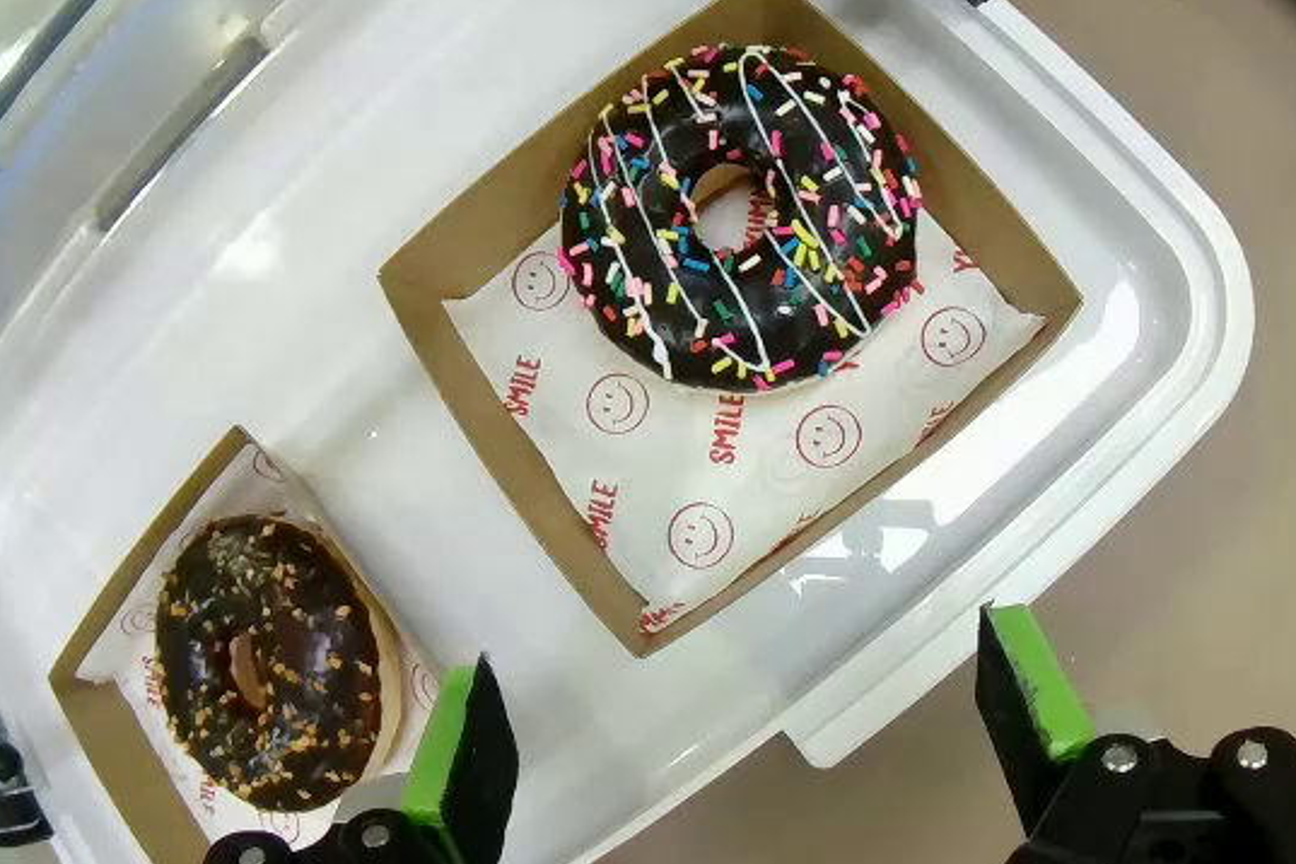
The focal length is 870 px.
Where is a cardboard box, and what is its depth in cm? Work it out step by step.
Pixel: (493, 223)
Edge pixels: (495, 477), (942, 132)
Size in pixels = sqrt((942 - 495)**2 + (477 - 132)**2) = 565 px
True size ~ 14.8 cm
Depth = focal length * true size / size in pixels = 870 * 14.8 / 565 = 22.8 cm
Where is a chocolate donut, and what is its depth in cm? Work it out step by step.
Pixel: (766, 314)
Edge pixels: (598, 324), (883, 117)
Size in pixels = sqrt((883 - 598)**2 + (324 - 117)**2) = 352 px
True size ~ 9.0 cm
Depth = focal length * true size / size in pixels = 870 * 9.0 / 352 = 22.2 cm
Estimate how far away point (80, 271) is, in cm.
28.3
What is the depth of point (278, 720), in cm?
21.7
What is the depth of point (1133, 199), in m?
0.21
